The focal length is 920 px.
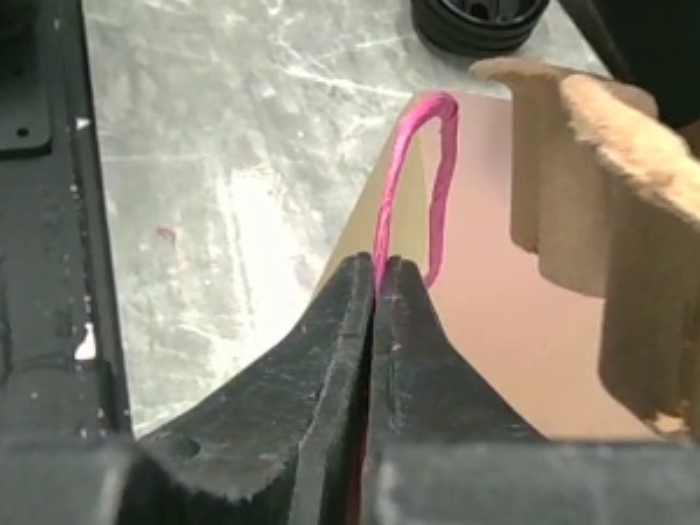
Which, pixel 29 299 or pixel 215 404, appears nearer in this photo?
pixel 215 404

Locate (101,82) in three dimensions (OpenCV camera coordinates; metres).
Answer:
(-0.147, -0.107, 0.546)

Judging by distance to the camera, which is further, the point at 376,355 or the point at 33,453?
the point at 376,355

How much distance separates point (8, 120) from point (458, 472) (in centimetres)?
52.6

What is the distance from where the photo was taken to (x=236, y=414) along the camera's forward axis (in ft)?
0.283

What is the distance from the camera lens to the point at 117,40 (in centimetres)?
56.1

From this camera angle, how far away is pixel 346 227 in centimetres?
49.4

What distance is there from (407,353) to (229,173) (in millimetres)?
449

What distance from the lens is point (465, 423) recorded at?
3.26 inches

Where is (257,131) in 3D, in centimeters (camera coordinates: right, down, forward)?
(-5.5, -7.9, 55.5)

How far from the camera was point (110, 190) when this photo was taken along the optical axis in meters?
0.520

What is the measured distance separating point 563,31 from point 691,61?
48.8 centimetres

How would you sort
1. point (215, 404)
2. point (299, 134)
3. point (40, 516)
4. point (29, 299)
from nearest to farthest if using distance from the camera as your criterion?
point (40, 516), point (215, 404), point (29, 299), point (299, 134)

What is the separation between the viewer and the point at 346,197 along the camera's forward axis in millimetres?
549

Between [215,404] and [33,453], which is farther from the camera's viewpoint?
[215,404]

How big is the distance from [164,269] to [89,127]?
0.098 m

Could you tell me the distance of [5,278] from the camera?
1.595ft

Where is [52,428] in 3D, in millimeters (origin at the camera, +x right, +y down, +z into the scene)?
(-143, 79, 463)

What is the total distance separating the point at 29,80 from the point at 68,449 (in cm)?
53.3

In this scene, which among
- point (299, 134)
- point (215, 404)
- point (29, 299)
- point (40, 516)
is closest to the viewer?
point (40, 516)

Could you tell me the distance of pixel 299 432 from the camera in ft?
0.269

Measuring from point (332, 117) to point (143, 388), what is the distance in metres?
0.200

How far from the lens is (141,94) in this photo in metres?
0.548
